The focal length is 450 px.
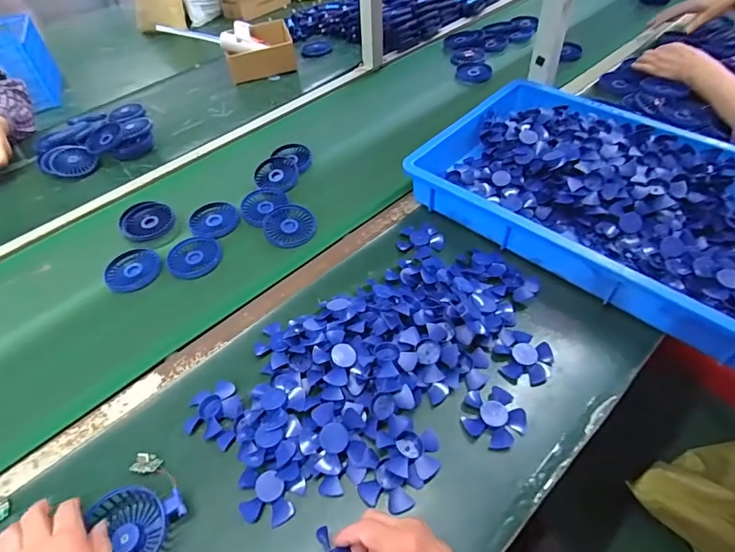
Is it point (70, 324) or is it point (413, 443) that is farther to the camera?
point (70, 324)

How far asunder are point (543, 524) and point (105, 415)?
0.567 meters

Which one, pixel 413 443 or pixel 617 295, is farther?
pixel 617 295

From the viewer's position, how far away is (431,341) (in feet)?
1.880

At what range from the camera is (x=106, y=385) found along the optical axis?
0.635 meters

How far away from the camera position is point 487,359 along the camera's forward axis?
59.1 cm

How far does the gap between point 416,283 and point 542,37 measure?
0.588 metres

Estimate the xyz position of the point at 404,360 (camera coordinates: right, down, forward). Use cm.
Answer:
(4.5, 10.4, 56.2)

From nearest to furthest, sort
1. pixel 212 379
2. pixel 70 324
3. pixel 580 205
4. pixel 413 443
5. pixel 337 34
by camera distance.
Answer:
pixel 413 443, pixel 212 379, pixel 70 324, pixel 580 205, pixel 337 34

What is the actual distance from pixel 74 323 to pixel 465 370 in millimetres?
570

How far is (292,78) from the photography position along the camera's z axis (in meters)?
1.198

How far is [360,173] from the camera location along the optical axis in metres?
0.891

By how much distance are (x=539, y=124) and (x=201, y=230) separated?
64.0cm

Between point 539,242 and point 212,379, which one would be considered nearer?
point 212,379

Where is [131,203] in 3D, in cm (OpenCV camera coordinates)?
(-43.0, -13.3, 79.8)

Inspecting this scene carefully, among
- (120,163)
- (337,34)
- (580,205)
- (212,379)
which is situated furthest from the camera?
(337,34)

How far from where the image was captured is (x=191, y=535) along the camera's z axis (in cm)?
47.7

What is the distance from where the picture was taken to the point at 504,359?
1.969ft

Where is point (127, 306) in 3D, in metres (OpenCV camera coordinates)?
(-0.373, 0.047, 0.682)

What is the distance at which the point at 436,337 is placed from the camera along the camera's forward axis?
1.906ft

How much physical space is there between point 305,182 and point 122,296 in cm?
39.2

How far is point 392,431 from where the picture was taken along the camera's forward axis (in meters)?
0.519

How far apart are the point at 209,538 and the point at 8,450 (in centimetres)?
31.9
